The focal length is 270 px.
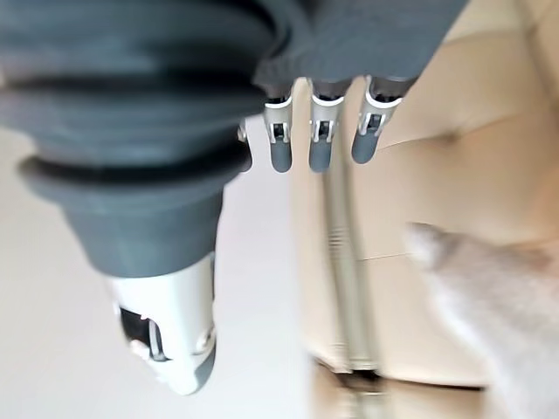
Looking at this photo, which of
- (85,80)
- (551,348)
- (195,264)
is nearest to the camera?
(85,80)

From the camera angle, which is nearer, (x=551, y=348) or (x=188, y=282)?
(x=188, y=282)

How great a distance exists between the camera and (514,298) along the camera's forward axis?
15.0 cm

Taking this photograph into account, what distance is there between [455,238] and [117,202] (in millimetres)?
219

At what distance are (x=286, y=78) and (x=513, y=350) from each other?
0.178 m

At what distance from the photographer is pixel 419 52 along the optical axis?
0.069 m

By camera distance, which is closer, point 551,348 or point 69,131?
point 69,131

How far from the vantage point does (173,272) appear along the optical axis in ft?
0.206

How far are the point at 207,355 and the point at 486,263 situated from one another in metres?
0.172

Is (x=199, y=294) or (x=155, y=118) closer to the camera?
(x=155, y=118)

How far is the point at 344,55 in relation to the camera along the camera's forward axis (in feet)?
0.228

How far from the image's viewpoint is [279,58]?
0.225 ft

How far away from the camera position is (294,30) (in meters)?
0.061

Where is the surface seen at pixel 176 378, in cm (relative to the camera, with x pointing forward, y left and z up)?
(8.7, 2.9, -4.9)

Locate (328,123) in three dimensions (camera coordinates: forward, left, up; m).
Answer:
(0.148, -0.033, 0.054)

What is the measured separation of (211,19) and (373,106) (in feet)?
0.344

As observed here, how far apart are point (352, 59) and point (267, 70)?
0.072ft

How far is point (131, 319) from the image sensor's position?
6.9cm

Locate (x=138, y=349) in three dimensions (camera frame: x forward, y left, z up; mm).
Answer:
(77, 36, -35)

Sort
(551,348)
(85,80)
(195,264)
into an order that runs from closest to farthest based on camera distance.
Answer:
1. (85,80)
2. (195,264)
3. (551,348)

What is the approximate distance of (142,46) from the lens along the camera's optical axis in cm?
4.1

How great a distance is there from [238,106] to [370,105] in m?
0.094

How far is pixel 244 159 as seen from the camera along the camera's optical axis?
6.5 cm
